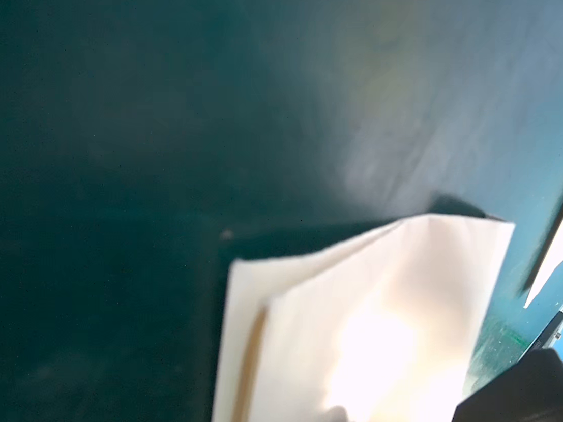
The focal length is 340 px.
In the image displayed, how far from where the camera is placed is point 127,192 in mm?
38

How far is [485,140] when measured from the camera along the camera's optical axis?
2.97 inches

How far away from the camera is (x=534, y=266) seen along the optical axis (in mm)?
166

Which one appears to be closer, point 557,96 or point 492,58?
point 492,58

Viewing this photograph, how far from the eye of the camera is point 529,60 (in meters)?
0.07

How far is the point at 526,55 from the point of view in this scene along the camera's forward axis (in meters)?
0.07

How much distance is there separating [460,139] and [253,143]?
4.9cm

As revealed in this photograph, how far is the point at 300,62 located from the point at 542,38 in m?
0.07

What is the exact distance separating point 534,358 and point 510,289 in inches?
1.81

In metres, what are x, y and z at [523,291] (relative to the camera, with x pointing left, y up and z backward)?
(-0.143, -0.045, -0.177)

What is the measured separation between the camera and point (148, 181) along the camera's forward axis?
0.126 ft

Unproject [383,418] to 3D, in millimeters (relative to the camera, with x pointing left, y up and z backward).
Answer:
(-31, -60, -97)

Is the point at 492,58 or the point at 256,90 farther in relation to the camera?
the point at 492,58

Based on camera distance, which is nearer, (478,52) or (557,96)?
(478,52)

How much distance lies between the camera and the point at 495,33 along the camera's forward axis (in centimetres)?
6.0

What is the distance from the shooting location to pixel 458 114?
65mm
